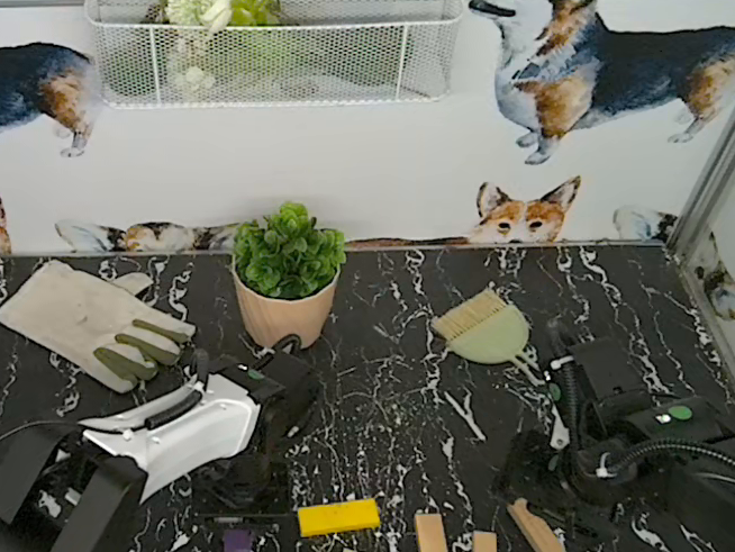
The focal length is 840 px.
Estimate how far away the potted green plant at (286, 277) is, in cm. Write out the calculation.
Opposite edges: (234, 277), (337, 277)
True span ~ 12.9 cm
Apparent span = 337 - 234 = 103 px
Depth = focal length * true span / apparent span = 840 * 12.9 / 103 = 105.2 cm
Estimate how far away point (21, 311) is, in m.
1.167
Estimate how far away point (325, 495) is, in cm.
98.7
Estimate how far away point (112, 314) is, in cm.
116.2
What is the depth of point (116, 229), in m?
1.254
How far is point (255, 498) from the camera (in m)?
0.847
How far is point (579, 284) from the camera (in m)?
1.208
